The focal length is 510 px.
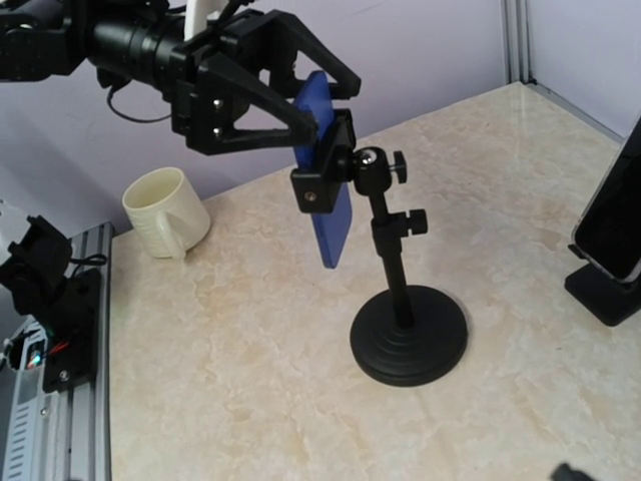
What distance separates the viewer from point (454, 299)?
507mm

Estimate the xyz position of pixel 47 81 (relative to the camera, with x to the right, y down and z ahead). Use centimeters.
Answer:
(-37.1, -22.0, 64.3)

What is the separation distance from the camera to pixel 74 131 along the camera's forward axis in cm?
69.5

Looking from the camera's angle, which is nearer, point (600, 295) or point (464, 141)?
point (600, 295)

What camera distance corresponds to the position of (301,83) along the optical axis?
0.388m

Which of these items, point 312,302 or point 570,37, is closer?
point 312,302

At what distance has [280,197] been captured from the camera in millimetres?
717

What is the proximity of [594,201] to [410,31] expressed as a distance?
0.443 metres

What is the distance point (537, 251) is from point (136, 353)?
461mm

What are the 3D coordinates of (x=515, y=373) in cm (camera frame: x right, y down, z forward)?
(17.7, 11.7, 42.7)

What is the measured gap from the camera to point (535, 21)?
74.9 centimetres

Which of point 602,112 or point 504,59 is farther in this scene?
point 504,59

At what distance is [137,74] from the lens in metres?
0.352

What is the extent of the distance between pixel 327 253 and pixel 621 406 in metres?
0.277

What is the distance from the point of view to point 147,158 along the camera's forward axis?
755 mm

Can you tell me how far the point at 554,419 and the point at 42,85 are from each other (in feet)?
2.386

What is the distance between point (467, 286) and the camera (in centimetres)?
51.5

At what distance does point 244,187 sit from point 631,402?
57.6cm

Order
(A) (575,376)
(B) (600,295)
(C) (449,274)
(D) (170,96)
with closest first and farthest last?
(D) (170,96) → (A) (575,376) → (B) (600,295) → (C) (449,274)

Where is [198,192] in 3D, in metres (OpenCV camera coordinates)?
(-0.188, -0.077, 0.813)

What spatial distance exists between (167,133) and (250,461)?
0.500 meters

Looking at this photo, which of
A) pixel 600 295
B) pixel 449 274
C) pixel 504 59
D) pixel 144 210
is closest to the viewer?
pixel 600 295

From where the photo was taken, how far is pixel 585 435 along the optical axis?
1.205 ft
